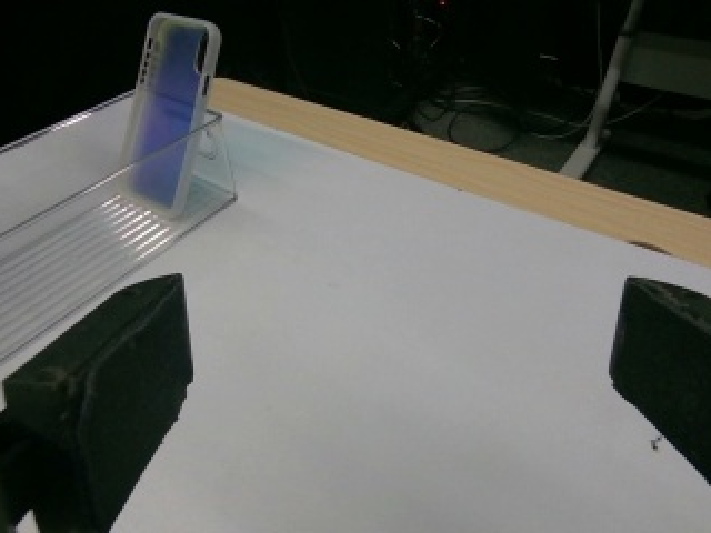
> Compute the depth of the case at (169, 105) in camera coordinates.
Roughly 368 millimetres.
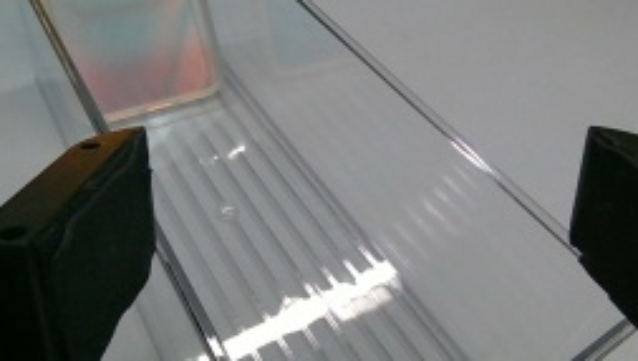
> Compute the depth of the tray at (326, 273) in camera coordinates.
Roughly 219 millimetres.
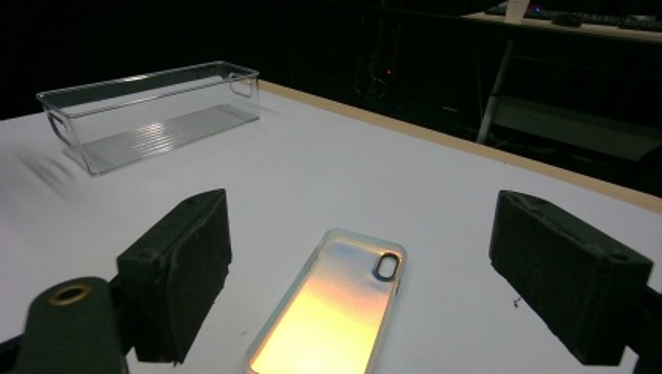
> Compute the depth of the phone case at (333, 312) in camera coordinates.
Roughly 242 millimetres.
